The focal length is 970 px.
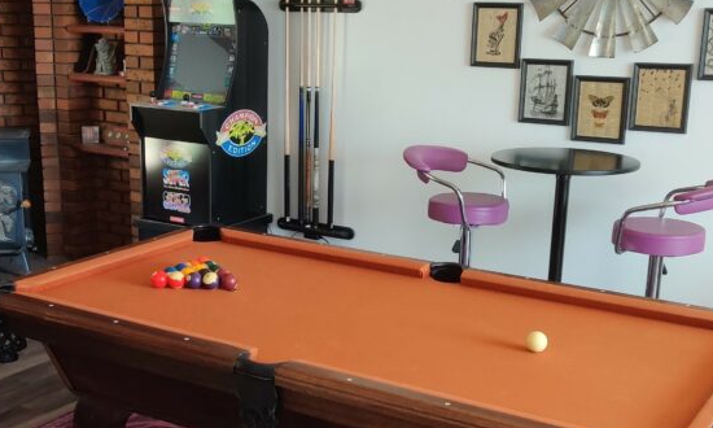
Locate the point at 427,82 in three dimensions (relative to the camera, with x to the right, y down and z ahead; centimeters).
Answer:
(36, -68, 513)

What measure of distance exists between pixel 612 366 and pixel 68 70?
441 cm

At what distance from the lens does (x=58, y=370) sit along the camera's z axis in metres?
2.90

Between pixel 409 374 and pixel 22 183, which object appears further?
pixel 22 183

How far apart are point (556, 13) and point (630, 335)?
8.12 ft

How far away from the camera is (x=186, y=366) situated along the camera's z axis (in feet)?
7.74

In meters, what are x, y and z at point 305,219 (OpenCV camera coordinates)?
(-0.29, 0.03, 5.54)

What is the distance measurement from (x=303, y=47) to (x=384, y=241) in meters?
1.17

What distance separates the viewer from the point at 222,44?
17.2 feet

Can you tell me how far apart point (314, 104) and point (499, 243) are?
1.28 m

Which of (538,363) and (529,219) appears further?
(529,219)

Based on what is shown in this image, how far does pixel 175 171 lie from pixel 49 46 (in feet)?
4.36

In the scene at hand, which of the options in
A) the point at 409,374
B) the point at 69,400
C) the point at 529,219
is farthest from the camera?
the point at 529,219

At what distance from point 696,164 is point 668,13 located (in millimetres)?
684

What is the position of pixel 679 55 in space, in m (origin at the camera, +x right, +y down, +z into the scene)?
(1.44, -0.71, 4.49)

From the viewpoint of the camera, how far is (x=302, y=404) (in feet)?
7.12

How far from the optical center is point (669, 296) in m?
4.67

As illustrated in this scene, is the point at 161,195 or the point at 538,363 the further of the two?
the point at 161,195

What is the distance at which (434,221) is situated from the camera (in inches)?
200

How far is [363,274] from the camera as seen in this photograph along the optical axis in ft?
10.3

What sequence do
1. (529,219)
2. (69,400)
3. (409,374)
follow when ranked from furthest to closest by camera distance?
(529,219) → (69,400) → (409,374)

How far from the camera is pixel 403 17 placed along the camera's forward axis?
203 inches

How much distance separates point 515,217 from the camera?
4.95 m
